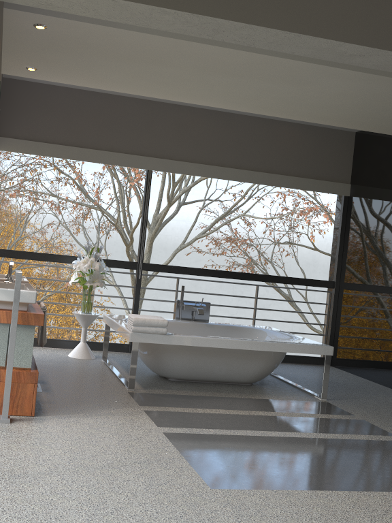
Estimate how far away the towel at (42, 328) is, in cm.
513.3
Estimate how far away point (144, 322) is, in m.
5.296
